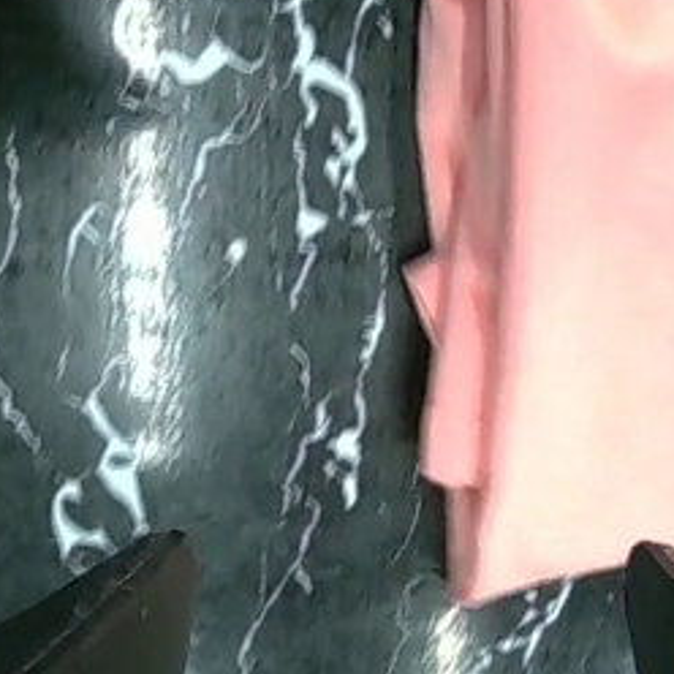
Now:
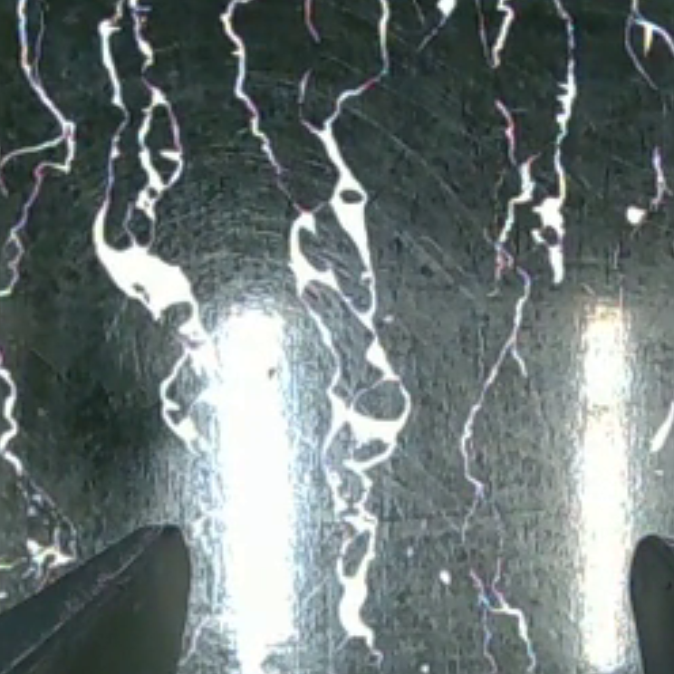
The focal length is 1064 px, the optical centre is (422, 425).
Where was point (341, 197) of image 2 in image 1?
[110, 462]
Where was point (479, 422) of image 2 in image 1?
[259, 636]
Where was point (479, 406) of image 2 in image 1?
[260, 623]
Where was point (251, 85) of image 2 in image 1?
[0, 367]
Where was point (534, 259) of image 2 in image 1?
[326, 489]
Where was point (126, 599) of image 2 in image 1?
on the gripper
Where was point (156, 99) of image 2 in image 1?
out of view
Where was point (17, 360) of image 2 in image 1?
out of view
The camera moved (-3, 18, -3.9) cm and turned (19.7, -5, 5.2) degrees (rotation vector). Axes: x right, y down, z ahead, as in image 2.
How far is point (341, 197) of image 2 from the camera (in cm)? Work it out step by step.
Same point in image 1: (110, 462)
Lens distortion: small
With the camera's turn undone = (110, 462) rotated by (-19.7, 5, -5.2) degrees = (211, 869)
Parallax in y = 869 - 197 = 672 px
Pixels from centre = 869 - 425 = 444 px
Depth = (focal length × move down - pixels from centre × move ahead) / parallax = (1064 × 18 - 444 × (-3.9)) / 672 = (19152 - (-1731.6)) / 672 = 20883.6 / 672 = 31.1 cm
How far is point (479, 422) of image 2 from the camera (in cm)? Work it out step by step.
Same point in image 1: (259, 636)
Lens distortion: small
With the camera's turn undone = (259, 636) rotated by (-19.7, 5, -5.2) degrees = (378, 1070)
Parallax in y = 1070 - 422 = 648 px
Pixels from centre = 1070 - 425 = 645 px
Depth = (focal length × move down - pixels from centre × move ahead) / parallax = (1064 × 18 - 645 × (-3.9)) / 648 = (19152 - (-2515.5)) / 648 = 21667.5 / 648 = 33.4 cm
